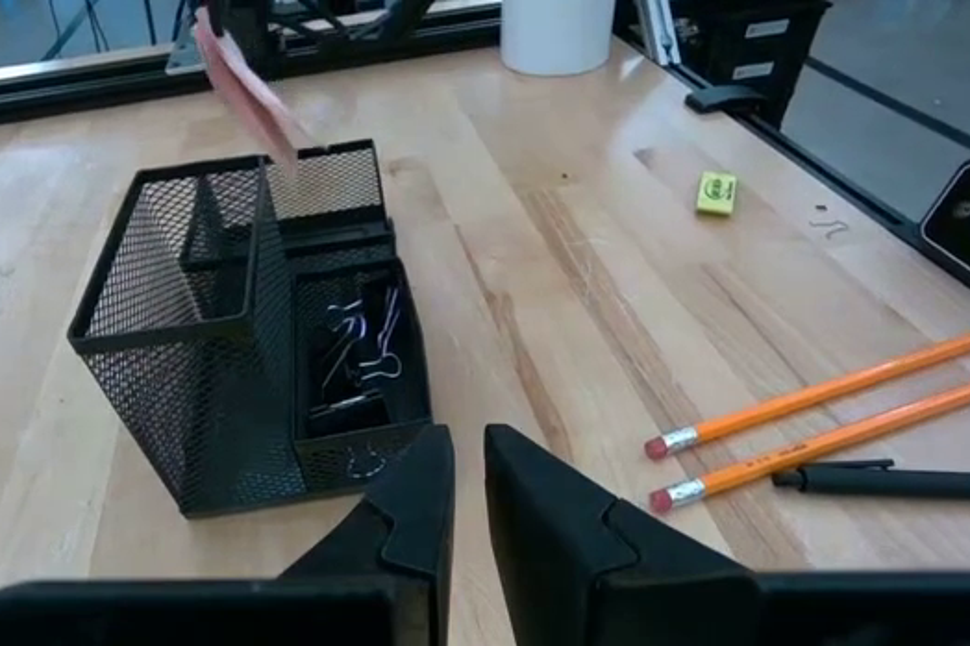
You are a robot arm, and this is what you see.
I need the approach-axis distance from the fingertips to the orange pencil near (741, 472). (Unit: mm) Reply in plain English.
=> The along-axis distance from the fingertips to the orange pencil near (741, 472) works out to 104 mm.
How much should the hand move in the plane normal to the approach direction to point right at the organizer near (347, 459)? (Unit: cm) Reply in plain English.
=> In gripper coordinates, pointing the fingers straight at the organizer near (347, 459) calls for a shift of 3.4 cm to the left and 6.9 cm down.
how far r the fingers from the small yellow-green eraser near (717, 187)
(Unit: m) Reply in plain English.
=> The Euclidean distance from the gripper fingertips to the small yellow-green eraser near (717, 187) is 0.339 m.
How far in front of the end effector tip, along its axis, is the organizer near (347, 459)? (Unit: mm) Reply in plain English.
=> The approach depth from the fingertips to the organizer near (347, 459) is about 108 mm.
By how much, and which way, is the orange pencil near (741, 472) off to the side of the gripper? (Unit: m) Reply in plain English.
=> Seen from the wrist camera, the orange pencil near (741, 472) is offset from the fingertips by 0.120 m to the right.
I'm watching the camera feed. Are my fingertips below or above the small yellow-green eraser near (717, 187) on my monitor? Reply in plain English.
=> In the frame, the fingertips are below the small yellow-green eraser near (717, 187).
